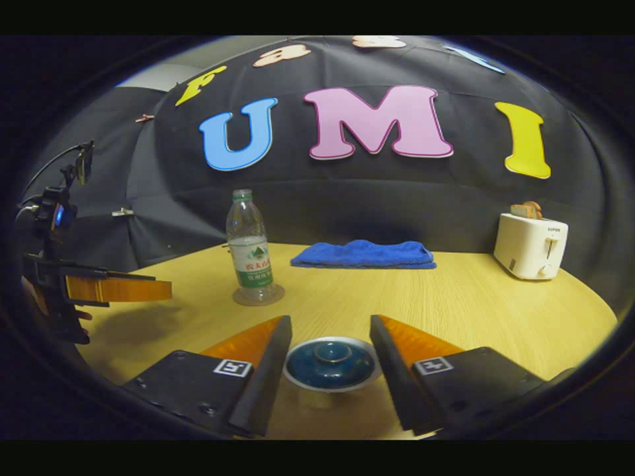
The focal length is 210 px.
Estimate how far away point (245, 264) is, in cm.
34.8
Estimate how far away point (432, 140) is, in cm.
45.0
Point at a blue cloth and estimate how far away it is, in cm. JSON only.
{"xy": [361, 253], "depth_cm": 56.0}
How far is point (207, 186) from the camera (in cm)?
71.6
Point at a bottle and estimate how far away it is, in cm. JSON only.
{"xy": [261, 291], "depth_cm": 37.1}
